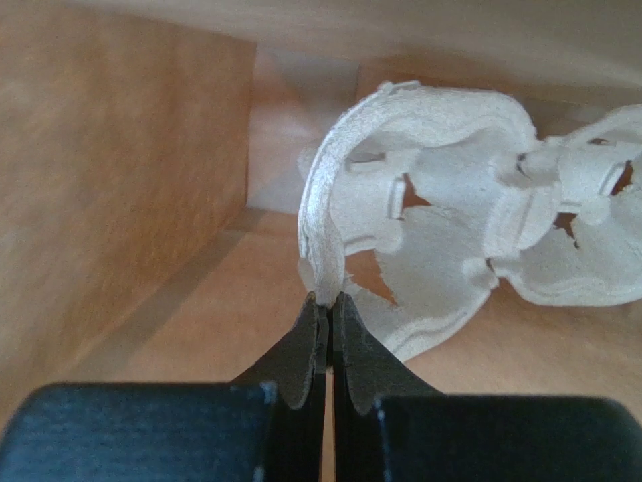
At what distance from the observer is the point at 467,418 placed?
0.102 feet

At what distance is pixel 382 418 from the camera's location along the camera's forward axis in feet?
0.11

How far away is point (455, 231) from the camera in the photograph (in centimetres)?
17.0

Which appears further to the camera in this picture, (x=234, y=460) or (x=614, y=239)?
(x=614, y=239)

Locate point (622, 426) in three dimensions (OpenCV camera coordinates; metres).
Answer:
(0.022, 0.014, 0.031)

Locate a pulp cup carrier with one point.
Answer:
(463, 201)

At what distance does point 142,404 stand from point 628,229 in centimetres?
21.5

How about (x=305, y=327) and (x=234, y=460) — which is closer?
(x=234, y=460)

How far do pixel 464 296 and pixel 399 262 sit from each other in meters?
0.03

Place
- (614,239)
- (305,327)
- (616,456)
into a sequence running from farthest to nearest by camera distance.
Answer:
(614,239) > (305,327) > (616,456)

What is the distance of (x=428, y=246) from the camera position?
0.565 ft

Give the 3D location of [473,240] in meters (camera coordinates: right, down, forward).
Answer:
(0.060, 0.000, 0.169)

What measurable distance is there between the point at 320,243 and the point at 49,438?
95 millimetres

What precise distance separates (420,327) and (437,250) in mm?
32

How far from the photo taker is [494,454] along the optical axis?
2.9 centimetres

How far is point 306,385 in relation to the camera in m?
0.07

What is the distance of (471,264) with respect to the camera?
17.2 centimetres

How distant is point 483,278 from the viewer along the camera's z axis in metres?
0.17
